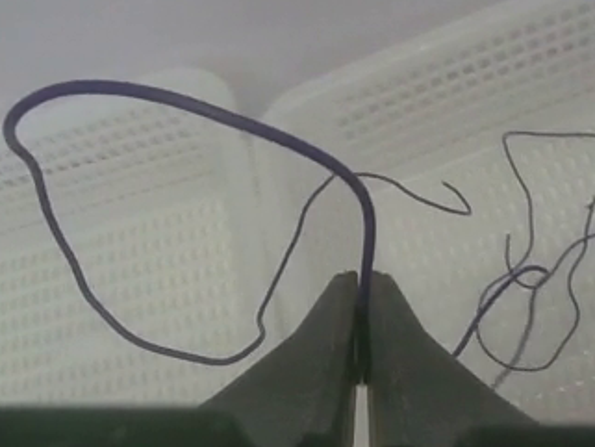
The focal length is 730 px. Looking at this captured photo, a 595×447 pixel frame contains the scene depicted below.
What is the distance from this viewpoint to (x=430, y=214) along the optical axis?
487 millimetres

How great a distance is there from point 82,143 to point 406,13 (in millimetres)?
238

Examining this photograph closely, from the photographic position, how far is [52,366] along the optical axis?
548 millimetres

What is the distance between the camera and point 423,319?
1.523 ft

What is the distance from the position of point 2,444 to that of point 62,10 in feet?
1.404

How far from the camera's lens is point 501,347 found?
444 mm

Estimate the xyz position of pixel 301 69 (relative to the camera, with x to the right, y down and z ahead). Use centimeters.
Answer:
(0.4, -10.6, 49.4)

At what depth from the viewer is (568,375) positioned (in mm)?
426

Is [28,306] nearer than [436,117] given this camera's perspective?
No

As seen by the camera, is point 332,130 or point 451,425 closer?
point 451,425

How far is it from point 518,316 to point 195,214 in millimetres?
250

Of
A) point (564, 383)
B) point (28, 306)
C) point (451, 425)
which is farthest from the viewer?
point (28, 306)

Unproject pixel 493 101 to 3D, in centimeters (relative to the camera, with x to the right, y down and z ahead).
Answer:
(13.1, -8.2, 46.7)

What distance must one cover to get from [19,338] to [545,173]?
1.327 ft

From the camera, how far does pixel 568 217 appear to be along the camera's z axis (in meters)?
0.458

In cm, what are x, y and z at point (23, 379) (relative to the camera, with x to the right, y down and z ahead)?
(-19.9, 11.3, 55.2)

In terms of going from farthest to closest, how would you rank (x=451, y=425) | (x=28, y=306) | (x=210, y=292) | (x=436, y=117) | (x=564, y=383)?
(x=28, y=306), (x=210, y=292), (x=436, y=117), (x=564, y=383), (x=451, y=425)

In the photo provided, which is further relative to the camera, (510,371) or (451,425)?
(510,371)

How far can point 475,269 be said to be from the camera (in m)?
0.465

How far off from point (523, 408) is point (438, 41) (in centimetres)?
22.6

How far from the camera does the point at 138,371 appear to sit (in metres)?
0.525

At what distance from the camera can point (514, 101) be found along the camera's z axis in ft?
1.547

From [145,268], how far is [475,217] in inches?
9.72
